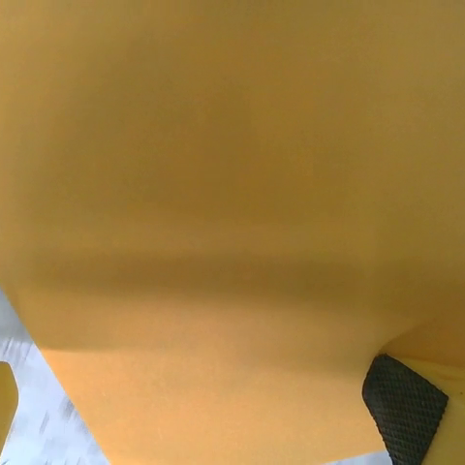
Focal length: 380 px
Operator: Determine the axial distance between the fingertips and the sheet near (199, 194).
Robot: 11mm.
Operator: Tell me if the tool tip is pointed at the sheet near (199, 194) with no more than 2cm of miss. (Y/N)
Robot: N.
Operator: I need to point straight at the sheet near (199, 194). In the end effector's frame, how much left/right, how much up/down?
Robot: Right by 1mm, up by 44mm.
